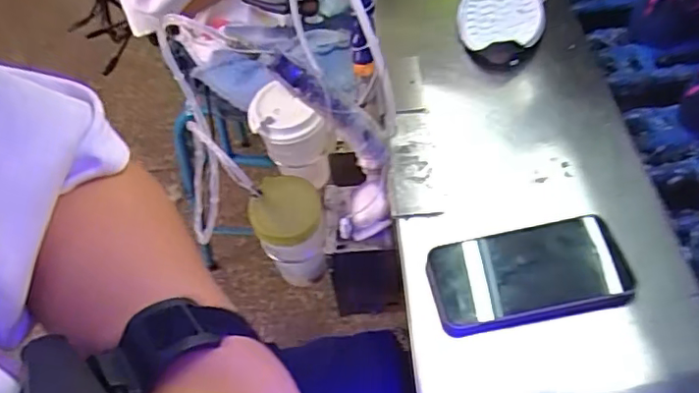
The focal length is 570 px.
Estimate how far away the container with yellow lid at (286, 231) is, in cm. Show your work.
Edges: (282, 175), (295, 286)
Real size across the view ≈ 12.5 cm
Size in pixels = √((295 - 282)² + (286 - 175)²) = 112 px
Depth = focal length · real size / size in pixels = 570 · 12.5 / 112 = 63.6 cm
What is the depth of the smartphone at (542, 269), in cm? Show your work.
Edges: (433, 295), (624, 257)
Real size across the view ≈ 16.6 cm
Size in pixels = √((624 - 433)² + (295 - 257)²) = 195 px
Depth = focal length · real size / size in pixels = 570 · 16.6 / 195 = 48.5 cm
